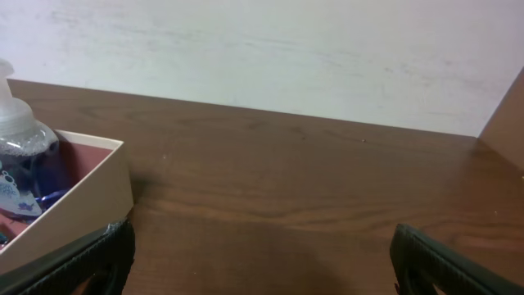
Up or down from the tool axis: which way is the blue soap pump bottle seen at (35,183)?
To aim directly at the blue soap pump bottle seen at (35,183), the end effector must shift, in its own frame, down.
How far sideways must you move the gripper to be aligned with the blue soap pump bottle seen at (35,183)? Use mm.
For the blue soap pump bottle seen at (35,183): 211 mm left.
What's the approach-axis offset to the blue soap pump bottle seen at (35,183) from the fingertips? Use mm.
I'd say 136 mm.
